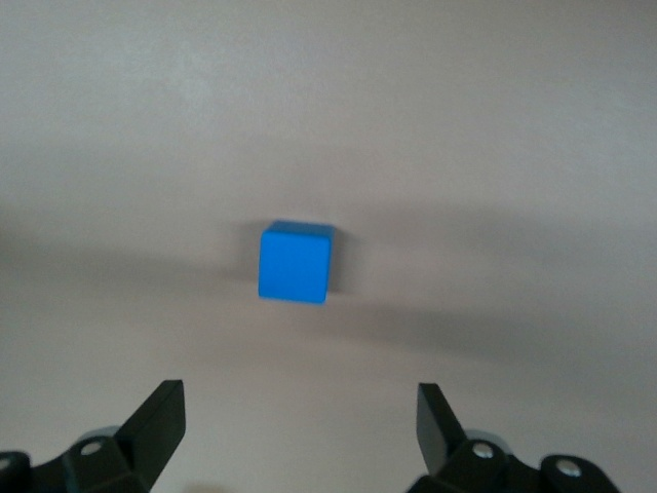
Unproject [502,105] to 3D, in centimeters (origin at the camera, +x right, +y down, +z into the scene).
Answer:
(12.6, -10.5, 29.0)

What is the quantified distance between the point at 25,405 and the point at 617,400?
542 mm

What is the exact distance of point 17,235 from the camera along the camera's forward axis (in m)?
0.332

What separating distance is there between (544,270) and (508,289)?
0.032 metres

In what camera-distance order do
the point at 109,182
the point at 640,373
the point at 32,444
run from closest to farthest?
the point at 109,182
the point at 640,373
the point at 32,444

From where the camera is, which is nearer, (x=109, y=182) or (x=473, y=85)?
(x=473, y=85)

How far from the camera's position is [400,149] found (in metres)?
0.301

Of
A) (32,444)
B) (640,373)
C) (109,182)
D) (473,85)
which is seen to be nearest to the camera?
(473,85)

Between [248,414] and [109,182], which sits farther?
[248,414]

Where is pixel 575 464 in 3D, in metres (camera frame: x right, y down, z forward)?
(0.059, 0.052, 0.095)

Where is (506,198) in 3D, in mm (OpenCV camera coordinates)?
(136, -38, 307)

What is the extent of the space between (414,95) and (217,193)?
16.9cm

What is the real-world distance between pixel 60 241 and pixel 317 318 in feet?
0.743

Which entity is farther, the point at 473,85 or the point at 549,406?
the point at 549,406

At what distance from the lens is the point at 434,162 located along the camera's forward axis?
30.2cm

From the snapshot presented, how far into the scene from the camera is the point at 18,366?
1.190 ft

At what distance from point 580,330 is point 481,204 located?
140 millimetres

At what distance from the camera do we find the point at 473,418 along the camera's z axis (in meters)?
0.356

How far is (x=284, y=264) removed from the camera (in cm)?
27.7

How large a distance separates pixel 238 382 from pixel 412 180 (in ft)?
0.763

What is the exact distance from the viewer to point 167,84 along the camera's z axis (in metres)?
0.296

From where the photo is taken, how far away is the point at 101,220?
32.5cm

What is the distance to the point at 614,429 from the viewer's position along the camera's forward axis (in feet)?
1.157
